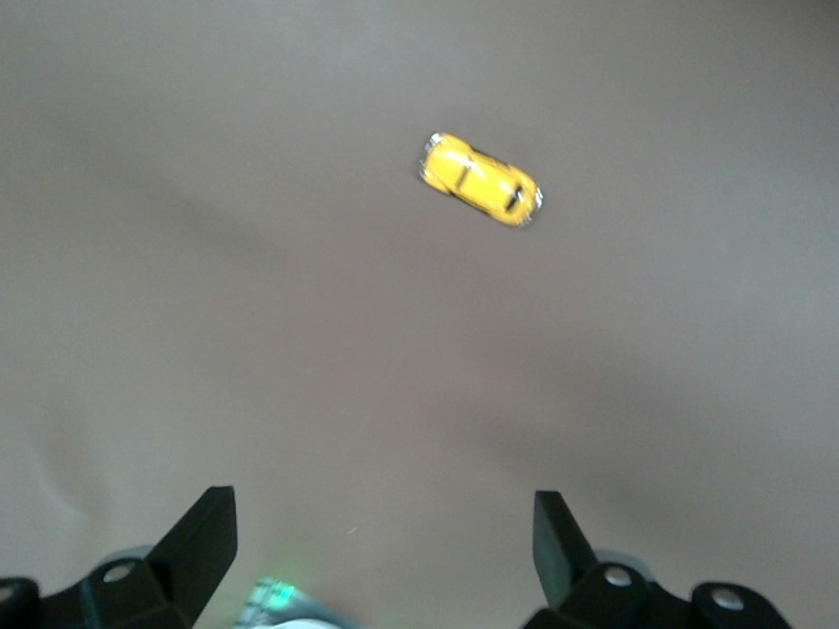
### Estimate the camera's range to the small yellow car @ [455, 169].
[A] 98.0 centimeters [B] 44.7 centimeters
[B]

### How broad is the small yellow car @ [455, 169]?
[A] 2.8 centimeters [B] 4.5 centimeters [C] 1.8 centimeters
[B]

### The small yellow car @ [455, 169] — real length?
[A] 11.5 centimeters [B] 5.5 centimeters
[A]

